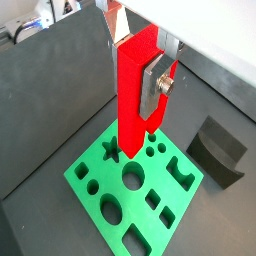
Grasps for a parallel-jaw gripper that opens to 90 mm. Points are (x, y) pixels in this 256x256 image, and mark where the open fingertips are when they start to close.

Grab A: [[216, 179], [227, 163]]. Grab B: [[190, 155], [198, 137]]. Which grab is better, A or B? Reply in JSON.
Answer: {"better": "A", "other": "off_balance"}

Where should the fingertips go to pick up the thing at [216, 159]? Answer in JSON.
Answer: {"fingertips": [[226, 189], [227, 162]]}

